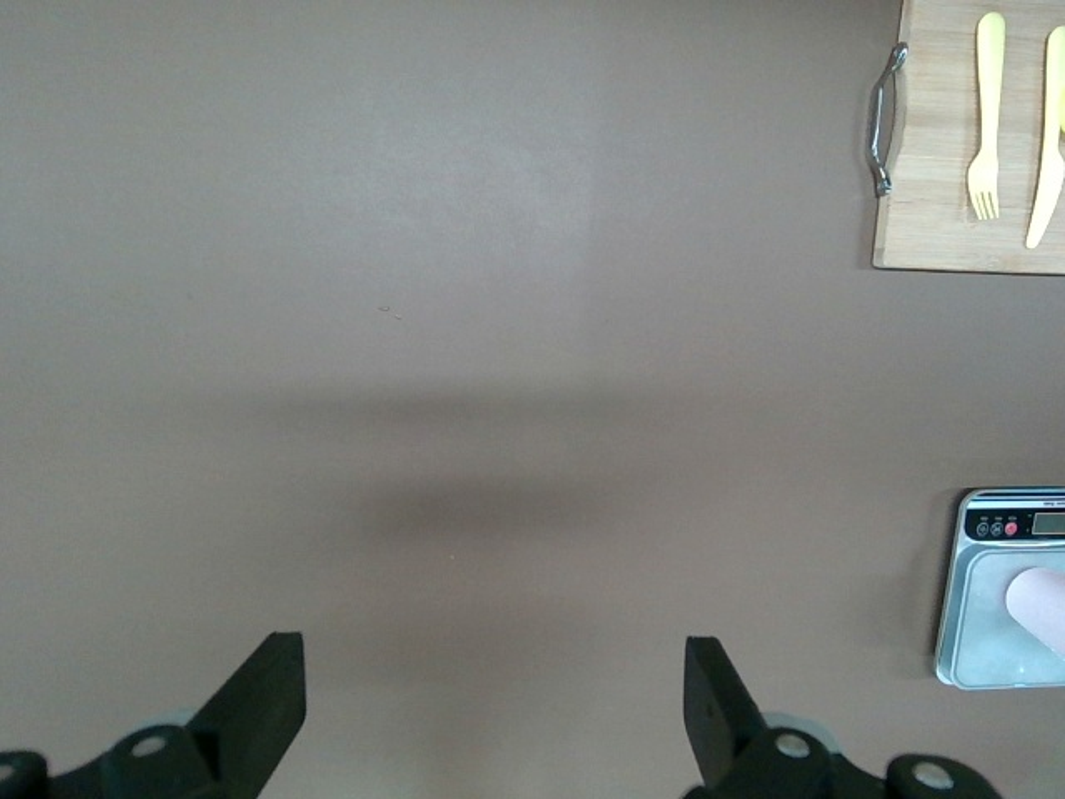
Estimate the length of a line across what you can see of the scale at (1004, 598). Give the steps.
True size ≈ 19.7 cm
Opposite edges: (1000, 490), (1000, 688)
Size in pixels = 688 - 490 = 198 px
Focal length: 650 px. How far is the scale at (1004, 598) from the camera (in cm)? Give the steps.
Depth = focal length × true size / size in pixels = 650 × 19.7 / 198 = 64.7 cm
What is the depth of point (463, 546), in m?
0.572
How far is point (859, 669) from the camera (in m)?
0.639
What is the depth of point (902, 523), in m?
0.612
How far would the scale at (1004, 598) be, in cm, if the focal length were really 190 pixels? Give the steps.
Depth = focal length × true size / size in pixels = 190 × 19.7 / 198 = 18.9 cm
